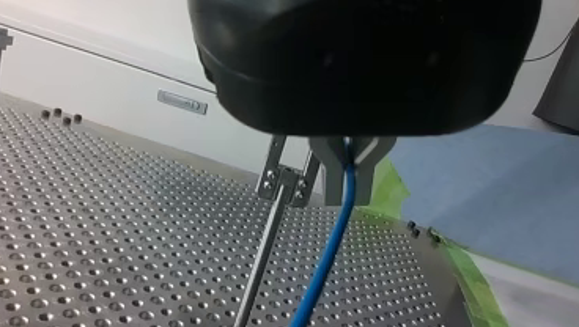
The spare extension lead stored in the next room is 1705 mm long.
how far away is the spot at (283, 186) from the camera in this shot
Use millimetres. A rough figure will do. Use a full sentence.
From the lens, the spot at (283, 186) is about 281 mm away.
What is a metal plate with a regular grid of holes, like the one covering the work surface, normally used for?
It is normally used for mounting or fixing parts and fixtures in place.
what depth is the surface at (493, 143) at
Use millimetres. A rough figure will do. Use a full sentence.
The surface at (493, 143) is at a depth of 1063 mm.
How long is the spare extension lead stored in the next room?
1705 mm
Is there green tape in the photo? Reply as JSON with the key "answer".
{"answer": "yes"}
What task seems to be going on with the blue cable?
The gripper seems to be holding or routing the blue cable over the perforated table.
